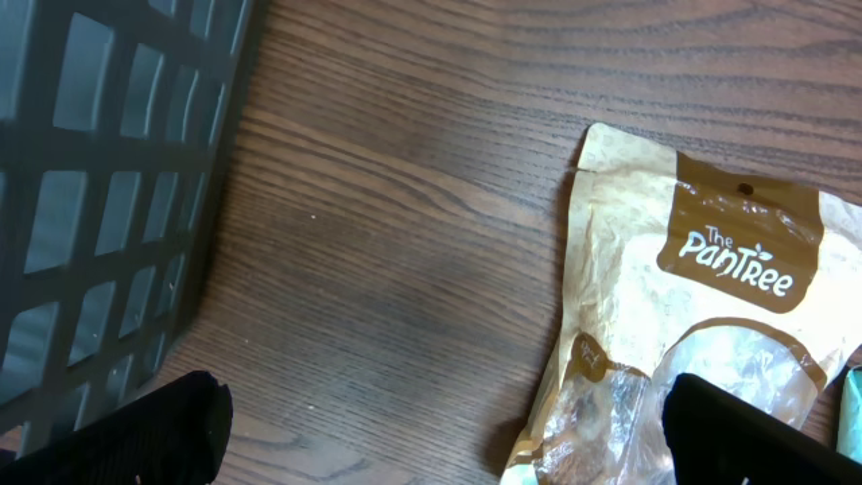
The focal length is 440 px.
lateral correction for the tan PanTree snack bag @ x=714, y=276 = right
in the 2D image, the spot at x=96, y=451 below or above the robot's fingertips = below
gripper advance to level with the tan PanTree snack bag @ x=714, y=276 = 4 inches
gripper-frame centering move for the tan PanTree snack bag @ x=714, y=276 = 5 inches to the right and 1 inch down
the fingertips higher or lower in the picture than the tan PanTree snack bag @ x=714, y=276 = lower
